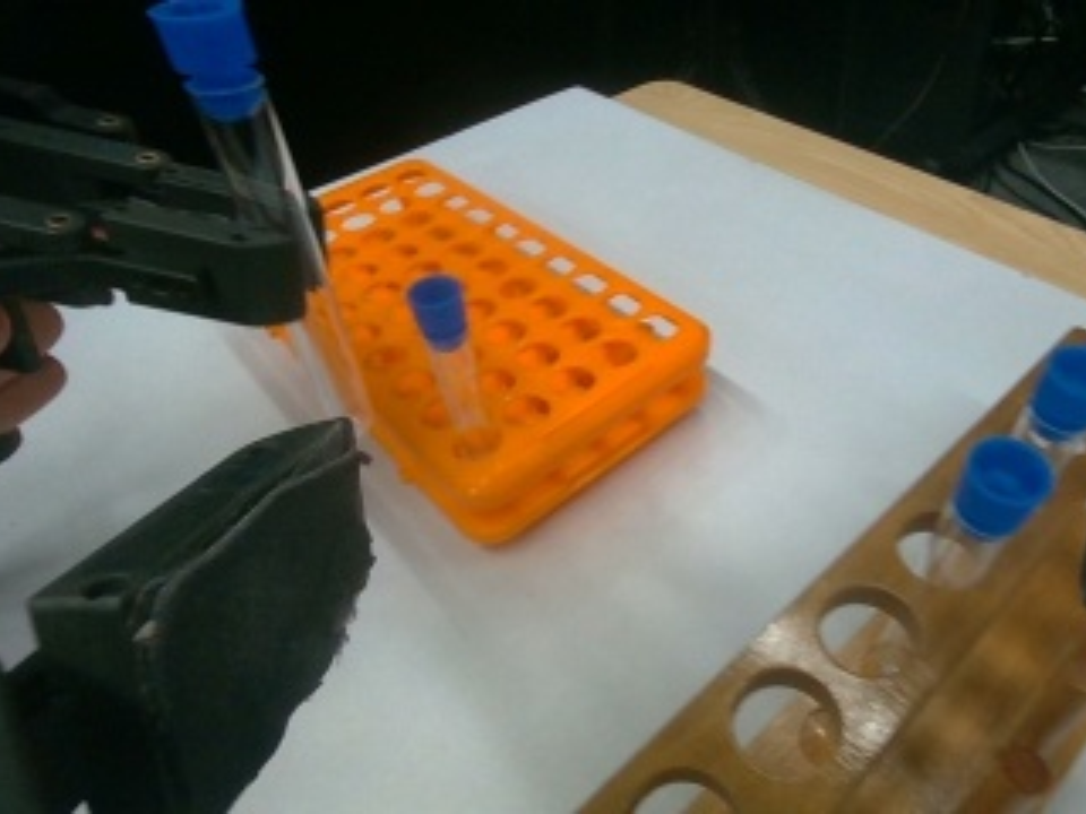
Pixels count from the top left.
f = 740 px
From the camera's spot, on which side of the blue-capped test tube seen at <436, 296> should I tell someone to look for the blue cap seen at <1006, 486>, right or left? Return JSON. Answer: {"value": "right"}
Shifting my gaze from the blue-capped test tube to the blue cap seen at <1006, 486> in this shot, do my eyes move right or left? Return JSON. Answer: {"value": "right"}
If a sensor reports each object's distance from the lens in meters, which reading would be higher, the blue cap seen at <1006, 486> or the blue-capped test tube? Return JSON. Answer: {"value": "the blue-capped test tube"}
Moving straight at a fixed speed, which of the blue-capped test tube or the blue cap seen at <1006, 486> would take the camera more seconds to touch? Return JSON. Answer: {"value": "the blue-capped test tube"}
